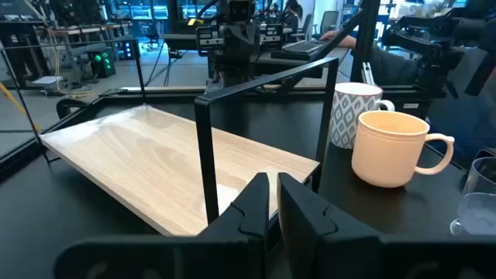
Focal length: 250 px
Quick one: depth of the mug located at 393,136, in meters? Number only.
0.309
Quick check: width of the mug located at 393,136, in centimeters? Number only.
12.7
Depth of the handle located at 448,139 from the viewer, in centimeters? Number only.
31.9
